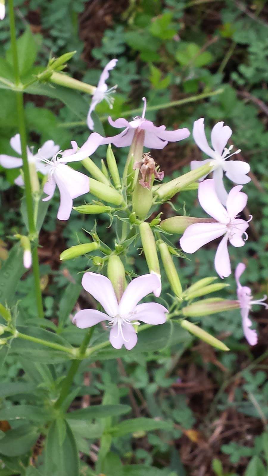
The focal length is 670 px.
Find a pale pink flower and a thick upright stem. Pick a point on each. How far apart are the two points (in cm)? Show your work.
Pale pink flower: at (219, 226), depth ≈ 18.3 cm
Thick upright stem: at (73, 370), depth ≈ 21.6 cm
Difference across the image ≈ 6.3 cm
Depth difference = 21.6 − 18.3 = 3.3 cm
Total distance = √(difference across the image² + depth difference²) = √(6.3² + 3.3²) = 7.1 cm
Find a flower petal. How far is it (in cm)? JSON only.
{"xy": [200, 235], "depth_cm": 18.0}
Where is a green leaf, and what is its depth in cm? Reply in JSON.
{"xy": [98, 411], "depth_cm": 22.1}
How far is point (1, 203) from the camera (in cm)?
33.1
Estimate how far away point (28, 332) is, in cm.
20.6
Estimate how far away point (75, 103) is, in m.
0.223
